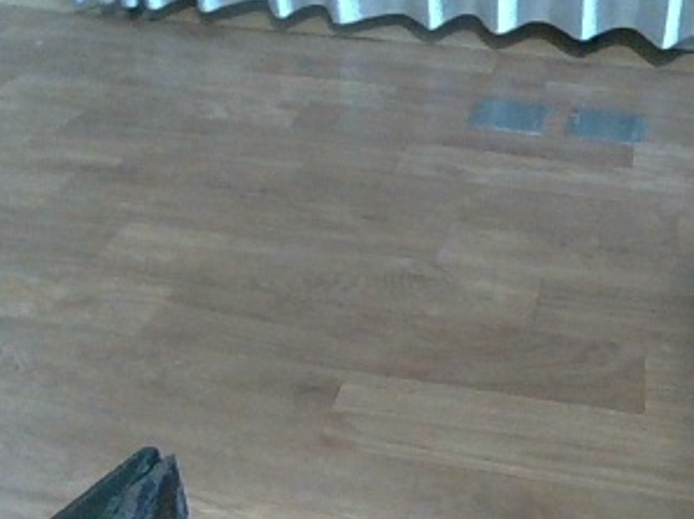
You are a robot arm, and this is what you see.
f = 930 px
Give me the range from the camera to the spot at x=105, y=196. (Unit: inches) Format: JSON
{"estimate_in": 52.2}
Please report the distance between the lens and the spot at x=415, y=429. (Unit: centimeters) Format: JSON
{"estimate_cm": 89.5}
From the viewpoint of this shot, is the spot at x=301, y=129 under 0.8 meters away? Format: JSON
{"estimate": false}
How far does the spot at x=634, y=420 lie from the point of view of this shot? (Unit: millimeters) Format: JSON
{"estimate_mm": 895}
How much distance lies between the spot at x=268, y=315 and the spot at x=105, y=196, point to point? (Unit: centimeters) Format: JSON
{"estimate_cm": 38.1}
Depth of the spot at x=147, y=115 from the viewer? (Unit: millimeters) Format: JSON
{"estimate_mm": 1568}
